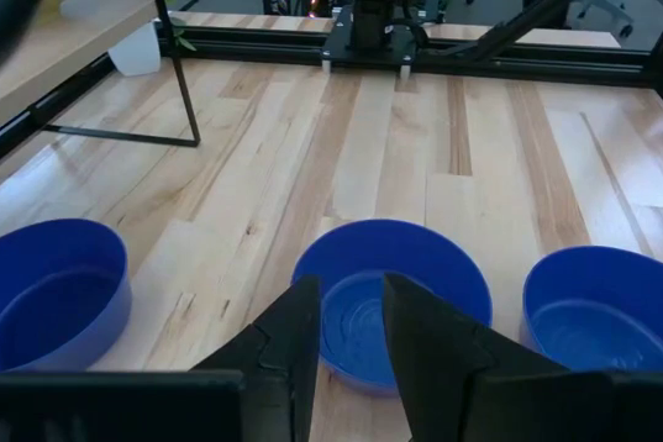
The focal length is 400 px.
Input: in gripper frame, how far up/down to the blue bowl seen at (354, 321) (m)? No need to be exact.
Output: Down 0.11 m.
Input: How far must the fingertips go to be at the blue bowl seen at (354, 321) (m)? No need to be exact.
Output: 0.18 m.
